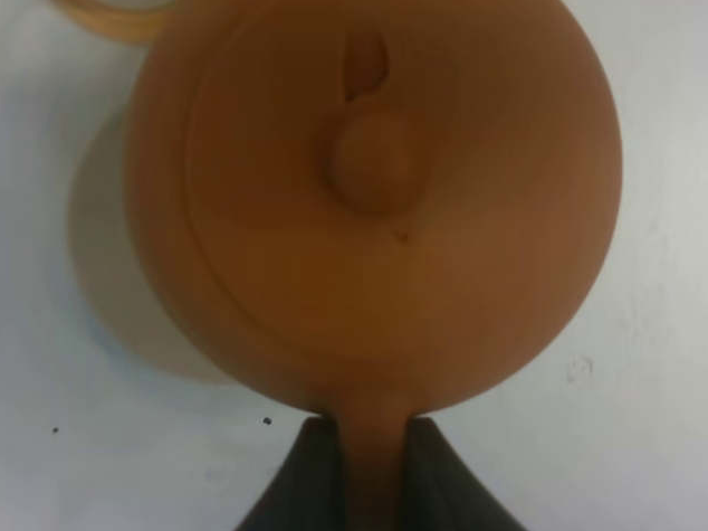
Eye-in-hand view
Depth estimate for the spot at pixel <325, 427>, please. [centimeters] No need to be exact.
about 11 cm
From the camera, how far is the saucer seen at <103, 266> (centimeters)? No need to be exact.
about 25 cm
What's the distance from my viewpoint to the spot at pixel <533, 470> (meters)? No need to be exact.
about 0.26 m
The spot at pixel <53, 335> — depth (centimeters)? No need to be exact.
about 26 cm
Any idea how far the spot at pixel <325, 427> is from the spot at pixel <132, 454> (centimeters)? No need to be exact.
about 18 cm
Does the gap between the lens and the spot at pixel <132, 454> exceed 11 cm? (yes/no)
yes
